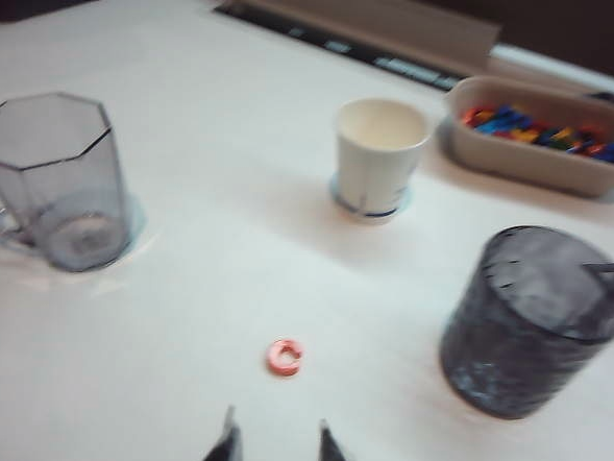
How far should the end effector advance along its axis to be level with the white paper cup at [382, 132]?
approximately 32.6 cm
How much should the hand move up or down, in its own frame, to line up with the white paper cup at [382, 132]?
down 4.2 cm
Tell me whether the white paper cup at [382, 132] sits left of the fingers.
no
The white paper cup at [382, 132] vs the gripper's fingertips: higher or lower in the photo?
higher
